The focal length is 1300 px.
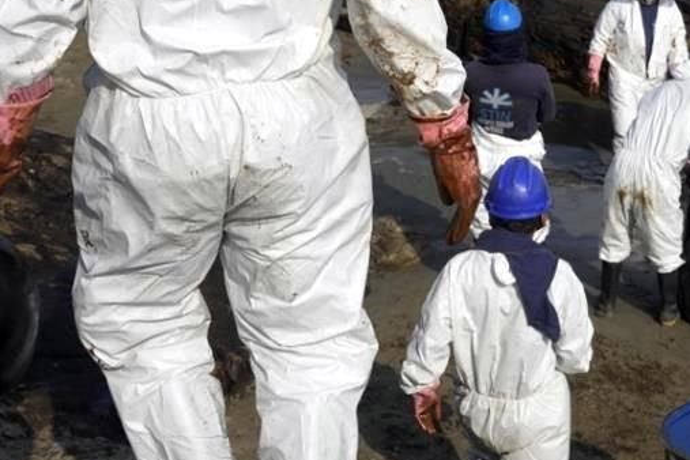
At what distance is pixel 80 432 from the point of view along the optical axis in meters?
4.88

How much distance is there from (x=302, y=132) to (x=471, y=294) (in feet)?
5.12

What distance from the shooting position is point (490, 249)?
14.5ft

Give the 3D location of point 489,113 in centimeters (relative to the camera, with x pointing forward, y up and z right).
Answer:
(720, 65, 80)

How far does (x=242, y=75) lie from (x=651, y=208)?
440cm

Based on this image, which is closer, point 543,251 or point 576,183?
point 543,251

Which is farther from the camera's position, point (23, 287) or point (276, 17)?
point (23, 287)

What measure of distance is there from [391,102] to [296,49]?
8016 millimetres

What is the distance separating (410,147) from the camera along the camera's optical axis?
9943 mm

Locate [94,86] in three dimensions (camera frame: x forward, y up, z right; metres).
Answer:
(3.08, 0.33, -0.58)

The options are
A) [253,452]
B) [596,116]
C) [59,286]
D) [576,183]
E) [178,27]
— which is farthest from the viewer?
[596,116]

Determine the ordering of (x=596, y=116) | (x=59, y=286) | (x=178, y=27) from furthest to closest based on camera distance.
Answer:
(x=596, y=116), (x=59, y=286), (x=178, y=27)

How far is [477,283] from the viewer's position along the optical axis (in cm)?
439

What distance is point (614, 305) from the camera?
7221mm

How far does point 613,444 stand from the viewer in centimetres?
575

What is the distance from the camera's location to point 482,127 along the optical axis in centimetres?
727

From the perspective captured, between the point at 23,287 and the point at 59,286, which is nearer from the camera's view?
the point at 23,287

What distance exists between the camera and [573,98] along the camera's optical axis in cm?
1174

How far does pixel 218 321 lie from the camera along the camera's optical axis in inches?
259

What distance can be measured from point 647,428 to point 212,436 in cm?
318

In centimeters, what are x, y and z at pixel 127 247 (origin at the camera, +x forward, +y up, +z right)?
(309, -4, -50)

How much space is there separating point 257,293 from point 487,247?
1.46 meters

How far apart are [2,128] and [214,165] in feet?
1.65
